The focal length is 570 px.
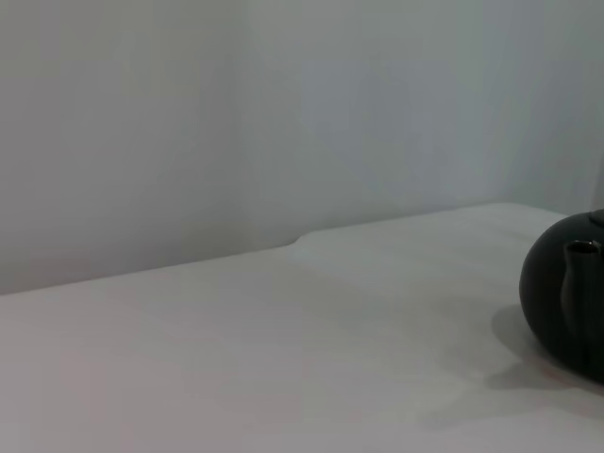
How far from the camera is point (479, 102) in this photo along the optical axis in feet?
2.24

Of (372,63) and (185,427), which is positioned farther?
(372,63)

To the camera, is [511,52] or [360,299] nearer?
[360,299]

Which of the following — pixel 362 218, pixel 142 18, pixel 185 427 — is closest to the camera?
pixel 185 427

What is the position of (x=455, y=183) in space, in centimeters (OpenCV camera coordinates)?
(19.5, -5.6, 70.6)

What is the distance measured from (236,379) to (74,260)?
0.21 metres

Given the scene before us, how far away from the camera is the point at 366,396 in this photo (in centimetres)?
34.3

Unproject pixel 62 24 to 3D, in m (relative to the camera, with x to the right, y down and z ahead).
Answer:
(-0.167, -0.148, 0.418)

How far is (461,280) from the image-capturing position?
51.2cm

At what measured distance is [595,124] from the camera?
82.0 cm

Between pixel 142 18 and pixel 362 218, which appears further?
pixel 362 218

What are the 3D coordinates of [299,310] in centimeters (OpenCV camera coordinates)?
(0.3, 6.4, 44.5)

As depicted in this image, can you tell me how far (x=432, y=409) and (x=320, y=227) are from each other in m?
0.31

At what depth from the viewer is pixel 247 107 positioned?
0.53 meters

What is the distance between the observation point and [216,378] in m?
0.36

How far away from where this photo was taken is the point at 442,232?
2.098 ft

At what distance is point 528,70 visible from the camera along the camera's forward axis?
70.7 cm

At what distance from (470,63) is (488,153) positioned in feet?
0.40

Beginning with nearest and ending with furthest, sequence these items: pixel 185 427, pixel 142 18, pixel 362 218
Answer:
pixel 185 427 < pixel 142 18 < pixel 362 218

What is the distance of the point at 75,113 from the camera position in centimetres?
44.6

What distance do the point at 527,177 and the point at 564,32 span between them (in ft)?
0.61

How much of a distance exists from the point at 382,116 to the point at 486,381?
0.33 meters

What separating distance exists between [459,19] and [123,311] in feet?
1.50
